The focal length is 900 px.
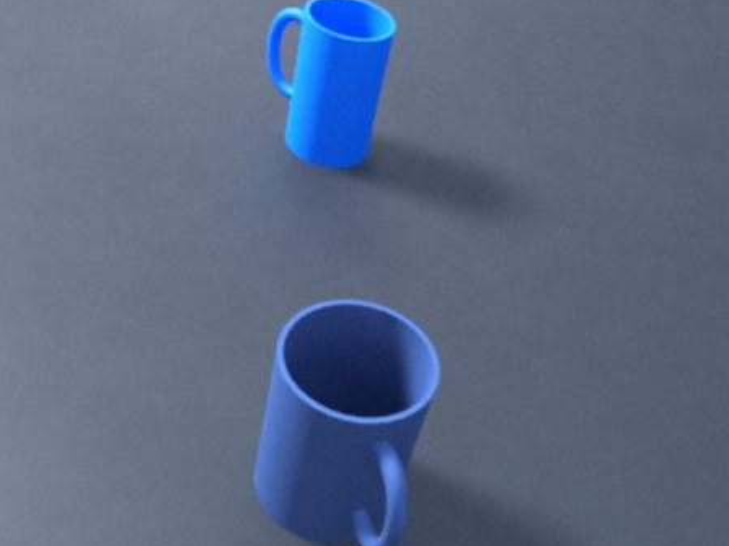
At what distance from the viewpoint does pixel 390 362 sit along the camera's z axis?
49.3 cm

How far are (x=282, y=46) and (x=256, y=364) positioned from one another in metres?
0.41

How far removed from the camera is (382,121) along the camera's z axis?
0.81 m

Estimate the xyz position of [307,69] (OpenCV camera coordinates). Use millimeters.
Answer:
(-43, -156, 698)

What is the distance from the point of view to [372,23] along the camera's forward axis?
72.3cm

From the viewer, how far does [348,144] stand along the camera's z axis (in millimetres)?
732

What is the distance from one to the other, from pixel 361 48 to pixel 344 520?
1.178 ft

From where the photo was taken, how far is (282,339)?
44.6 cm

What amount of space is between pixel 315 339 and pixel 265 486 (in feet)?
0.27

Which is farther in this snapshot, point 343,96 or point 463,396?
point 343,96

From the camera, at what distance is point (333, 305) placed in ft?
1.55

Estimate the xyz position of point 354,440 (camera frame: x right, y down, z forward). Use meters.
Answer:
(-0.005, 0.080, 0.425)

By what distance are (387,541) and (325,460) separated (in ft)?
0.16

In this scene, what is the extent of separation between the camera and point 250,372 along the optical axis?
0.56m

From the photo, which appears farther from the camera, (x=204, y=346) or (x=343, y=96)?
(x=343, y=96)

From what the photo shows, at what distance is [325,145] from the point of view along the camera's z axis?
0.73 metres

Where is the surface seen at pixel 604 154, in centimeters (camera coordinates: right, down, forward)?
(22.7, -11.3, 84.5)

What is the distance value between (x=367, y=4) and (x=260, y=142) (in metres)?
0.14

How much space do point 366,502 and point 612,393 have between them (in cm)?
22.6

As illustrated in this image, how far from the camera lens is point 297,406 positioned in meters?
0.43
